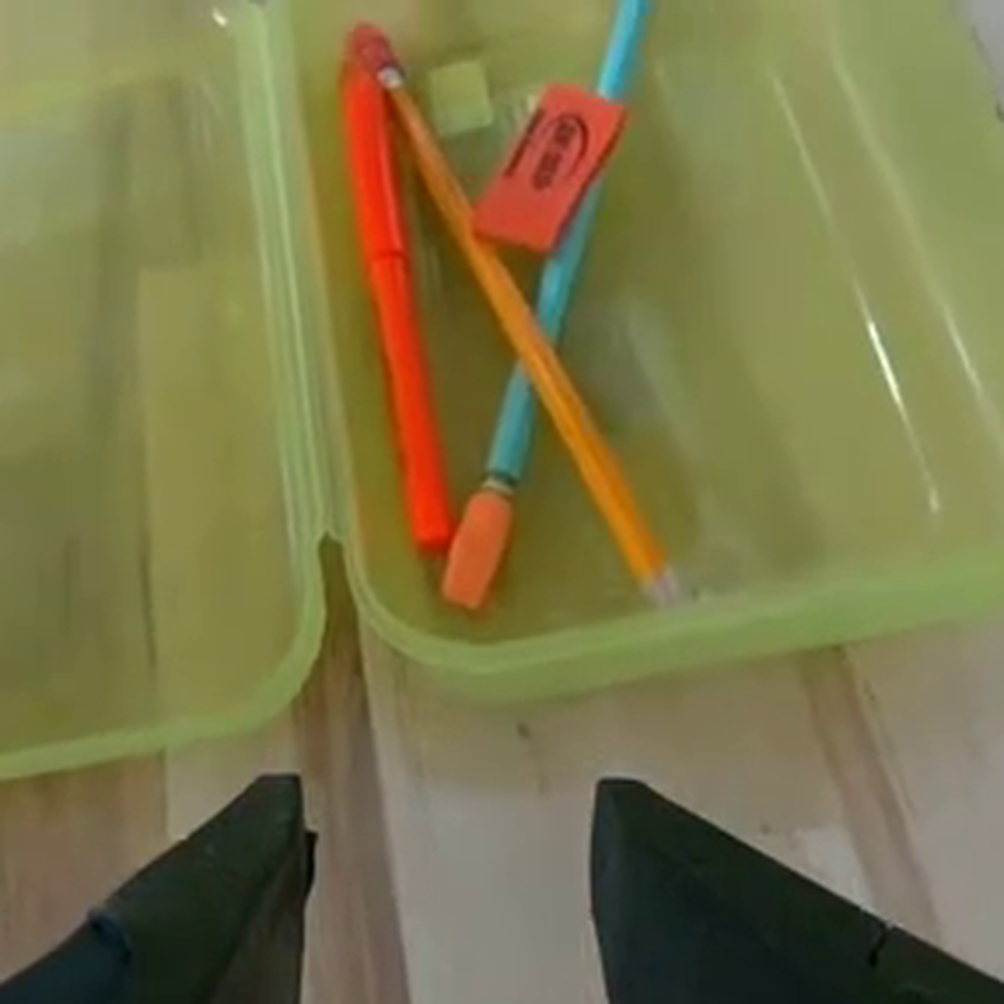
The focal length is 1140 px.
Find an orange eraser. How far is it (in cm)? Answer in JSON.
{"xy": [561, 152], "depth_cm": 26.8}
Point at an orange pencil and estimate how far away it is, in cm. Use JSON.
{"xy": [641, 536], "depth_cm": 23.0}
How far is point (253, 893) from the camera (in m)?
0.079
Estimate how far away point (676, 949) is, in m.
0.085
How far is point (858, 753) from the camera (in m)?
0.221
